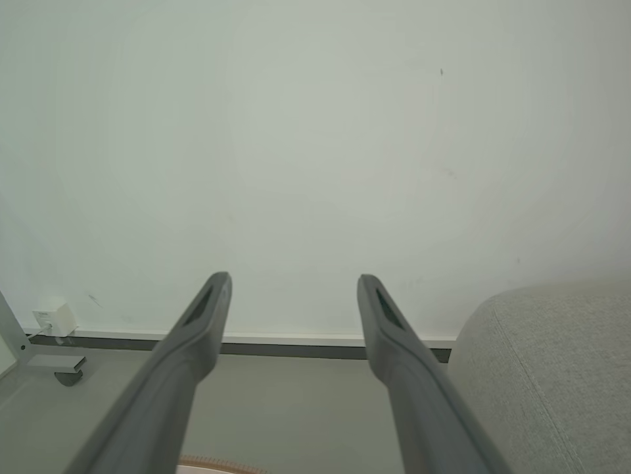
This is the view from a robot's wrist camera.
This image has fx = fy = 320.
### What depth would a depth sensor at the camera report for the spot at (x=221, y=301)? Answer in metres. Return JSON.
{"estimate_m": 0.093}

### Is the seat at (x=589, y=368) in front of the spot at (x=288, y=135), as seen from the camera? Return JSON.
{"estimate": true}

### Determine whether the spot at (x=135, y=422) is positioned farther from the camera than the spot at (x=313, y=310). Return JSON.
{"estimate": false}

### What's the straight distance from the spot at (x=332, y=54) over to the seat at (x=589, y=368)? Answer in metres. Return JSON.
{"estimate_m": 0.529}

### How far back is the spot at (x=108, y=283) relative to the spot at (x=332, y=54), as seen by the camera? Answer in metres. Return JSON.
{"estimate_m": 0.271}

